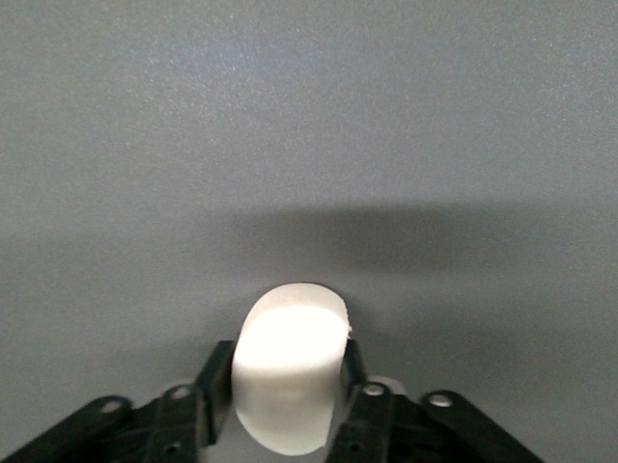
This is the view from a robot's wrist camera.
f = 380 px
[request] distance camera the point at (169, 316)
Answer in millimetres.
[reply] 167 millimetres
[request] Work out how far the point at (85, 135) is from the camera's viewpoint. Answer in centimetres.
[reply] 15.2 centimetres
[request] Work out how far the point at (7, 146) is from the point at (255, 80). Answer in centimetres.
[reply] 10.6 centimetres
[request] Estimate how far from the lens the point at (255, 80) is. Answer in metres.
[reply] 0.148 metres
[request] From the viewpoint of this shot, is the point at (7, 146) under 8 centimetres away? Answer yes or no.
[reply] no
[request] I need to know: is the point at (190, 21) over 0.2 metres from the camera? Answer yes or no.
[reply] no
